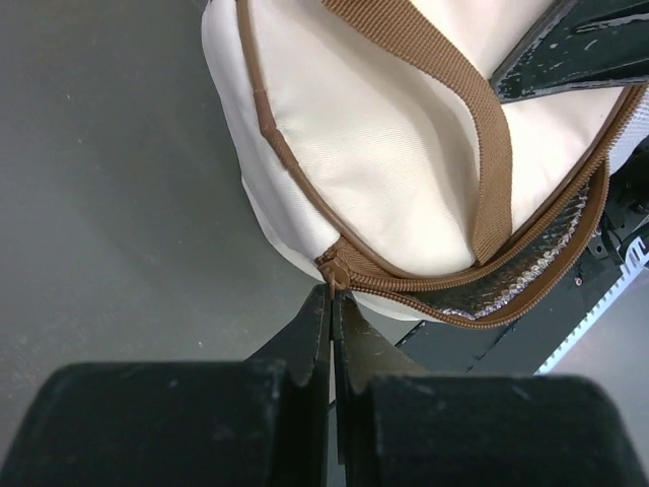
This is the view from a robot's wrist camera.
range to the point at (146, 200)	10.4 in
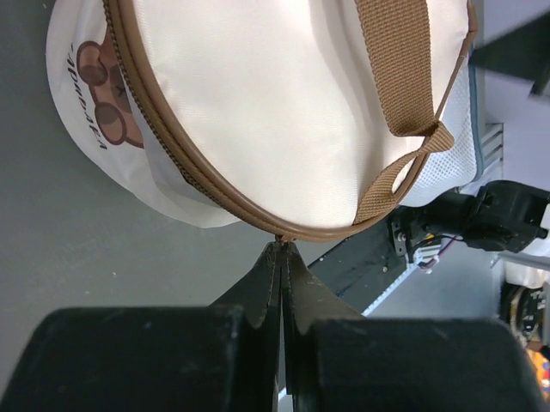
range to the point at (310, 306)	3.0 in
